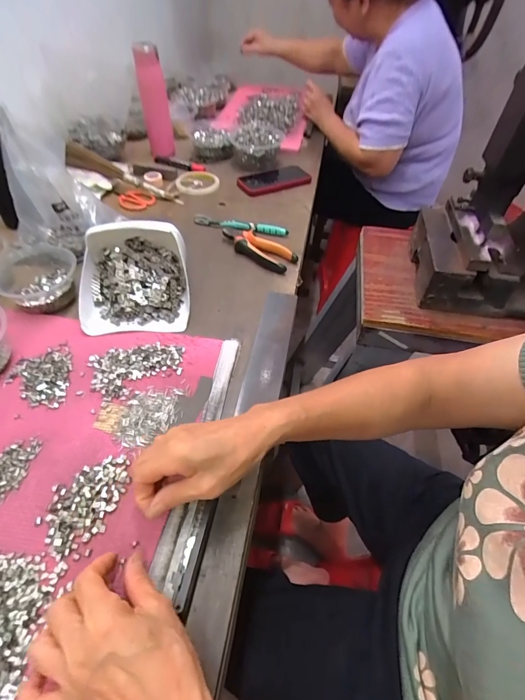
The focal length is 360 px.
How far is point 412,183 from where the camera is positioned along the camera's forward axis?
1053 mm

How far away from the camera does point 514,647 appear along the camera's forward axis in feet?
0.73

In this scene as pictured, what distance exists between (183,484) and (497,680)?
24.4 cm

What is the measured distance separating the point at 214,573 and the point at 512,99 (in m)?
0.69

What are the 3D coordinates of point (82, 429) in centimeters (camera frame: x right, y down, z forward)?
(-20.4, 9.0, 40.5)

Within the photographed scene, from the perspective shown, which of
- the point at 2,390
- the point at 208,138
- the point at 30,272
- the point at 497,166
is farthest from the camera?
the point at 208,138

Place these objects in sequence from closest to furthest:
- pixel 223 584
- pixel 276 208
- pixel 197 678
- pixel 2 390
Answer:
pixel 197 678
pixel 223 584
pixel 2 390
pixel 276 208

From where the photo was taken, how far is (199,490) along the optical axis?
0.988ft

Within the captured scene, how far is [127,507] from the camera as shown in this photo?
0.35 m

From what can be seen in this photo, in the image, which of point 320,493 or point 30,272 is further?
point 320,493

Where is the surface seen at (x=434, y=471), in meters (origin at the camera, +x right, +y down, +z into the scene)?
(0.263, 0.186, 0.550)

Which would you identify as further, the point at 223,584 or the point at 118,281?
the point at 118,281

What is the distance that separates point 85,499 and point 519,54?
2.23m

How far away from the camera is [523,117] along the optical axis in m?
0.46

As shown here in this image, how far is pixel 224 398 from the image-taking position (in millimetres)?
442

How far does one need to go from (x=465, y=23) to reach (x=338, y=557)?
183.7 cm

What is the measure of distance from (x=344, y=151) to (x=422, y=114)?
0.682 ft

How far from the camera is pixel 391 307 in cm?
61.8

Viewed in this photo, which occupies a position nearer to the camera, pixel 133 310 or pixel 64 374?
pixel 64 374

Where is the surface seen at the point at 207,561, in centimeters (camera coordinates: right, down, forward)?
(-5.2, 19.7, 33.3)

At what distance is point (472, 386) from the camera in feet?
1.11

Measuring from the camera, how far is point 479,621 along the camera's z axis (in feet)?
0.82

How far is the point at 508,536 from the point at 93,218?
71.2 cm
